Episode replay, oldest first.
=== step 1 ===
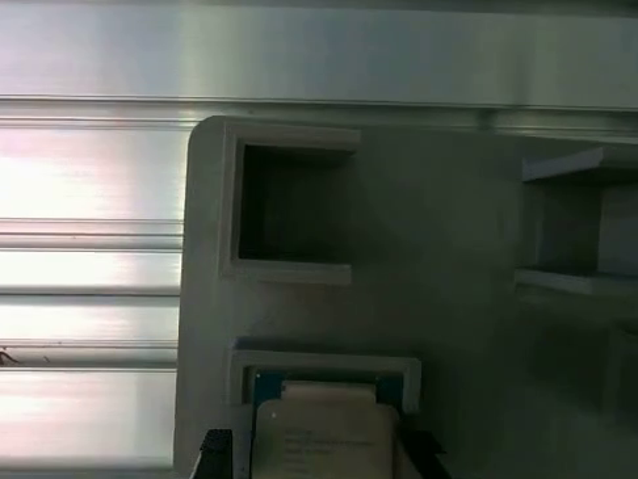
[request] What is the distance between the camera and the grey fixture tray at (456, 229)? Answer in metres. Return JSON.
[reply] {"value_m": 0.170}
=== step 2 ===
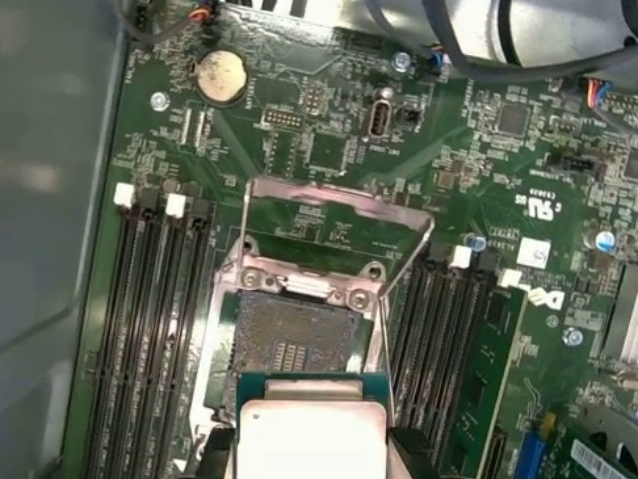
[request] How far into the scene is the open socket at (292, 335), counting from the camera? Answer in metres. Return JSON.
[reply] {"value_m": 0.224}
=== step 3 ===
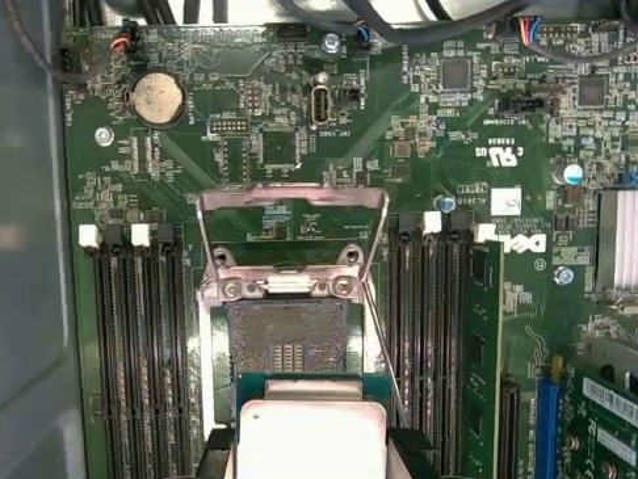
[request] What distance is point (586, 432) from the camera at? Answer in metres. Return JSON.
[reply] {"value_m": 0.209}
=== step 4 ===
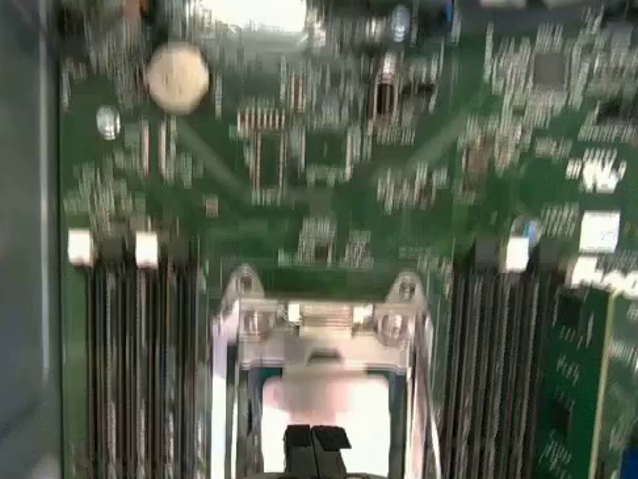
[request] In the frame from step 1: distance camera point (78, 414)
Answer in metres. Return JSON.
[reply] {"value_m": 0.167}
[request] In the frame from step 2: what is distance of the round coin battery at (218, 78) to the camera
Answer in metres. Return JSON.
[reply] {"value_m": 0.209}
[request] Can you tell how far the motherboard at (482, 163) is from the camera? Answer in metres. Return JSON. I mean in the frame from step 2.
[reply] {"value_m": 0.227}
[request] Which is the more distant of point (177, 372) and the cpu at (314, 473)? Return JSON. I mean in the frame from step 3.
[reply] {"value": "point (177, 372)"}
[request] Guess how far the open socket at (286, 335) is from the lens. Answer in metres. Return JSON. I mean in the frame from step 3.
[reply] {"value_m": 0.223}
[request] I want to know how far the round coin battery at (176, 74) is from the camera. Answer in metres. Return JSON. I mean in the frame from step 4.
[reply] {"value_m": 0.173}
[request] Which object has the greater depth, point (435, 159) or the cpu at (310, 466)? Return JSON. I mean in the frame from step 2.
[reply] {"value": "point (435, 159)"}
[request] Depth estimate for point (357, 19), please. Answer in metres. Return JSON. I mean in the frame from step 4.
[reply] {"value_m": 0.178}
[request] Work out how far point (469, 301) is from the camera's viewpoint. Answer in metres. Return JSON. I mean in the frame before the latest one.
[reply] {"value_m": 0.224}
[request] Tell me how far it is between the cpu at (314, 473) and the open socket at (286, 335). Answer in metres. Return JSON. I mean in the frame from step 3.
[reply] {"value_m": 0.080}
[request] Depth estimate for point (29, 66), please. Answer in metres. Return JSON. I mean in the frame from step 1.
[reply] {"value_m": 0.162}
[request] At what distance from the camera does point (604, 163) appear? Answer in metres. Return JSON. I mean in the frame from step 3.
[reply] {"value_m": 0.232}
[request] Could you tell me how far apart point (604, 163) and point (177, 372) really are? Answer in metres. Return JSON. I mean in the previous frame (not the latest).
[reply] {"value_m": 0.205}
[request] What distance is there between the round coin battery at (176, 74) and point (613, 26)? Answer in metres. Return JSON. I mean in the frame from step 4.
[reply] {"value_m": 0.150}
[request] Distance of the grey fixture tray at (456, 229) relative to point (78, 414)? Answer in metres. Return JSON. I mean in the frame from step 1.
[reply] {"value_m": 0.139}
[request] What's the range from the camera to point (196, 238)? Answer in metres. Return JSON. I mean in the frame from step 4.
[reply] {"value_m": 0.179}
